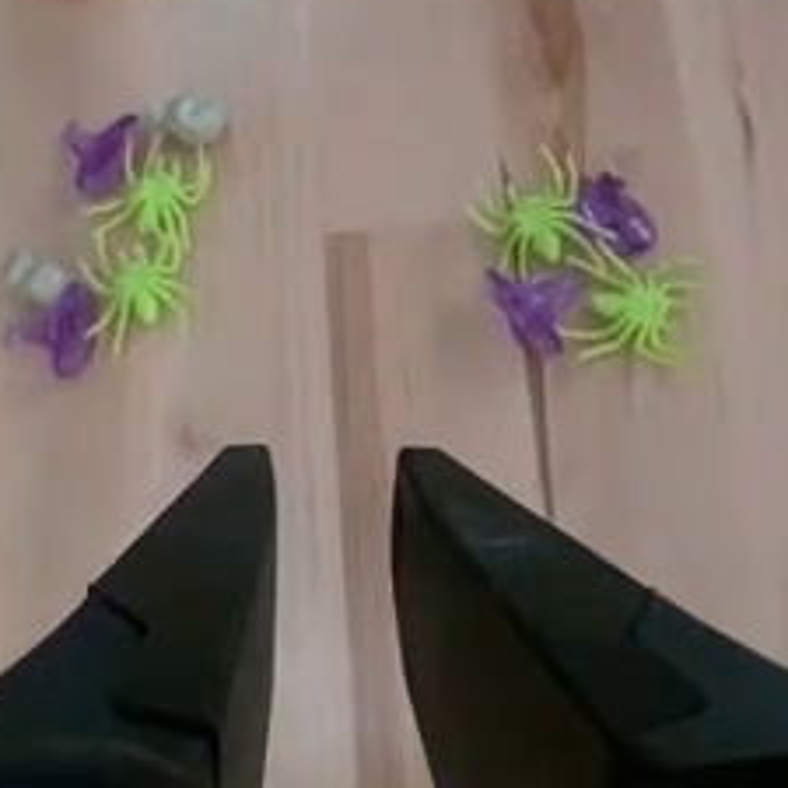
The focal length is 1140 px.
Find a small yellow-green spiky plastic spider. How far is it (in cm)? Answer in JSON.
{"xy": [530, 218], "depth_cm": 26.1}
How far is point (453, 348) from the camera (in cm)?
25.7
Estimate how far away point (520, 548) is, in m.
0.08
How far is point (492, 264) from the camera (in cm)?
26.2
